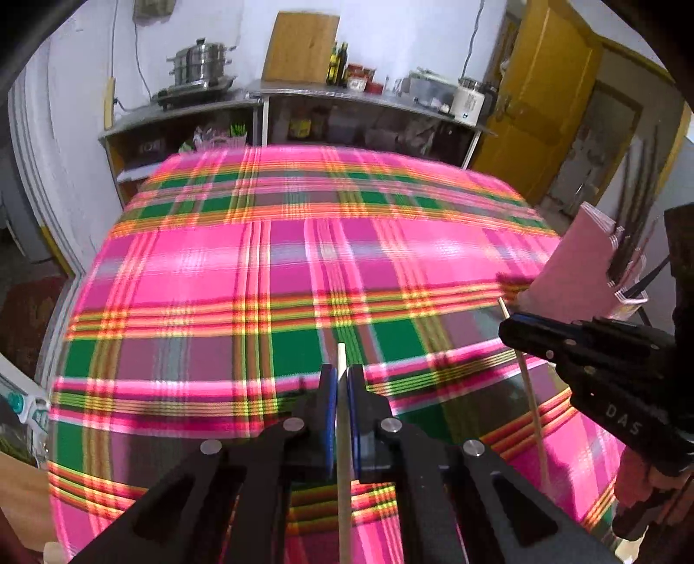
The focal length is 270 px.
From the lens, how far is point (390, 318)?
21.8 centimetres

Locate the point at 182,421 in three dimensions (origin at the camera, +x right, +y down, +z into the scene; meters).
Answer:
(-0.106, 0.077, 0.138)

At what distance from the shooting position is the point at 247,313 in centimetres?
19.7

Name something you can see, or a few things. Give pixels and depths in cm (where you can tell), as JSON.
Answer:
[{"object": "steel counter", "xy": [304, 90], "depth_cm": 82.0}, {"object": "yellow door", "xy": [547, 100]}, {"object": "white kettle", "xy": [469, 102], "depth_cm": 87.9}, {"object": "steamer pot", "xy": [200, 63]}, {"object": "pale wooden chopstick", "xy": [343, 456]}, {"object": "wooden board", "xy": [302, 46]}]

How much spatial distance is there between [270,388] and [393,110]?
154.8cm

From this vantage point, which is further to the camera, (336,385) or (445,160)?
(445,160)

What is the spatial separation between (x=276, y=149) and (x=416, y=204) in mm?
264

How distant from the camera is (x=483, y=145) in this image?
115.1cm

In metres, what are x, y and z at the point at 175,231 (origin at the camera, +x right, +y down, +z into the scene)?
(-0.184, -0.079, 0.240)

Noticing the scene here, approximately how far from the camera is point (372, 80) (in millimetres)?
1062

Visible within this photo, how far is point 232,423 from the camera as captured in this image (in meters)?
0.147

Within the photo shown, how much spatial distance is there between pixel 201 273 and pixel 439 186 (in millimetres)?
387

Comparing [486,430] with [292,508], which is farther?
[486,430]

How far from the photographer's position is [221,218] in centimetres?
26.2

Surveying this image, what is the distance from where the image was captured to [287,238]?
0.256 m

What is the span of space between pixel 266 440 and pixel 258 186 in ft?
1.055

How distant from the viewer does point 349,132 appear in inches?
49.11

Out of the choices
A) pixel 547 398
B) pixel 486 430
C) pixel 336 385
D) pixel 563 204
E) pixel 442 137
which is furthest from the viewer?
pixel 563 204
